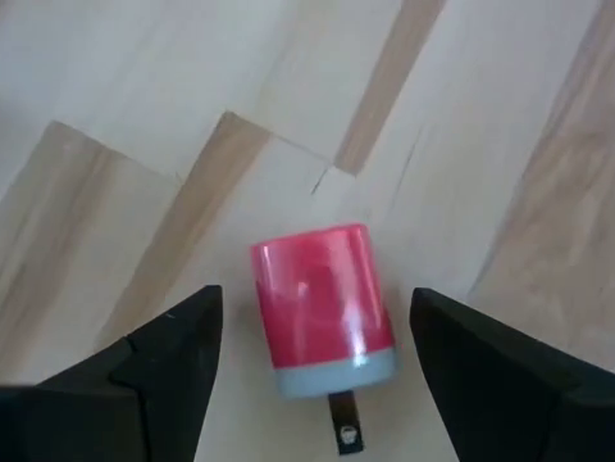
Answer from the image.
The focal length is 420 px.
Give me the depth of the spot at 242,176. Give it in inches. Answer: The spot at 242,176 appears at a camera distance of 4.7 in.
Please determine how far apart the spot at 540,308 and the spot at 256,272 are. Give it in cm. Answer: The straight-line distance between the spot at 540,308 and the spot at 256,272 is 8.2 cm.
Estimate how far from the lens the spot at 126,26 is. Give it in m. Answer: The spot at 126,26 is at a depth of 0.120 m.
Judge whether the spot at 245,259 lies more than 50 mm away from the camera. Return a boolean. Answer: true
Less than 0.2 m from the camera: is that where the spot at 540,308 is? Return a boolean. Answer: true
